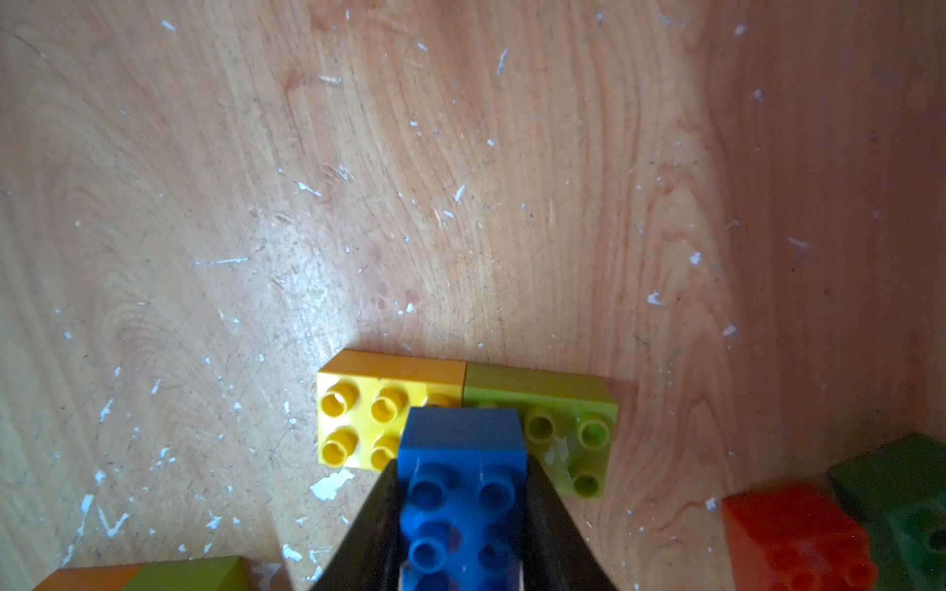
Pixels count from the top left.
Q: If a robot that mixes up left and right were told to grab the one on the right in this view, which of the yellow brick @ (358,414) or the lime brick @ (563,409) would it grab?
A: the yellow brick
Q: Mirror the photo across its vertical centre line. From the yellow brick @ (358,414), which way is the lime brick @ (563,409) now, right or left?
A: left
